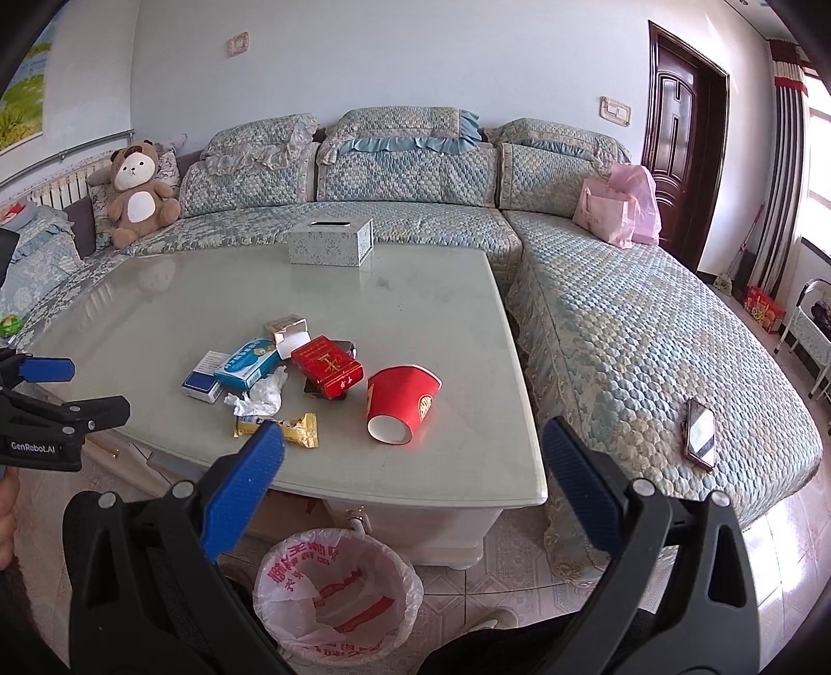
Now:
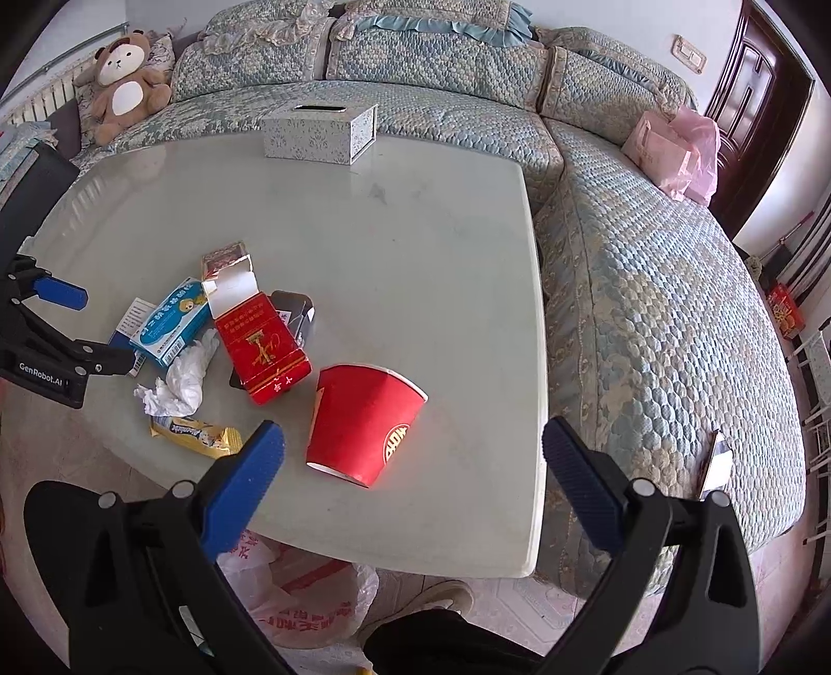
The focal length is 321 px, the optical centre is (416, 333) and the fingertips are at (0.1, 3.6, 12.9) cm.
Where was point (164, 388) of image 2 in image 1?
[249, 398]
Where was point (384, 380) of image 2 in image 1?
[412, 370]
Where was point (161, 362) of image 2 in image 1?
[246, 382]
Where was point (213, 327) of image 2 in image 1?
[283, 364]
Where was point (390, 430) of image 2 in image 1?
[421, 397]
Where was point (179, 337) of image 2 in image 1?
[258, 369]
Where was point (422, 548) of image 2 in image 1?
[456, 485]
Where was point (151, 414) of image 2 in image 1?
[239, 415]
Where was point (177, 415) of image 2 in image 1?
[262, 413]
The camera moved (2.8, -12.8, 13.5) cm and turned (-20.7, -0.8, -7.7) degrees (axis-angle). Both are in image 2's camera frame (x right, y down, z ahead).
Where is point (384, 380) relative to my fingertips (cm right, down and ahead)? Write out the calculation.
In image 1: (412, 370)
Lens distortion: small
Corrected for the turn = (412, 370) rotated by (20.7, 0.8, 7.7) degrees = (419, 252)
Parallax in y = 252 - 380 = -128 px
Pixels from centre = 252 - 333 = -81 px
Depth = (focal length · move down - pixels from centre · move ahead) / parallax = (321 · (-12.8) - (-81) · 13.5) / (-128) = (-4108.8 - (-1093.5)) / (-128) = -3015.3 / (-128) = 23.6 cm
Right of the camera = (x - centre x) · depth / focal length = (384 - 416) · 23.6 / 321 = -2.4 cm
Down from the camera = (y - centre y) · depth / focal length = (380 - 333) · 23.6 / 321 = 3.5 cm
Offset = (right, down, depth) - fingertips = (-2.4, 3.5, 23.6) - (0.1, 3.6, 12.9) = (-2.5, -0.1, 10.7) cm
Between the fingers? no
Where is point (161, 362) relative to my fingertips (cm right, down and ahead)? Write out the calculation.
In image 1: (246, 382)
Lens distortion: large, but it has little effect on this depth
Corrected for the turn = (246, 382) rotated by (20.7, 0.8, 7.7) degrees = (251, 241)
Parallax in y = 241 - 362 = -121 px
Pixels from centre = 241 - 333 = -92 px
Depth = (focal length · move down - pixels from centre · move ahead) / parallax = (321 · (-12.8) - (-92) · 13.5) / (-121) = (-4108.8 - (-1242)) / (-121) = -2866.8 / (-121) = 23.7 cm
Right of the camera ≈ -24.7 cm
Down from the camera ≈ 2.8 cm
Offset = (right, down, depth) - fingertips = (-24.7, 2.8, 23.7) - (0.1, 3.6, 12.9) = (-24.8, -0.8, 10.8) cm
Between the fingers? no
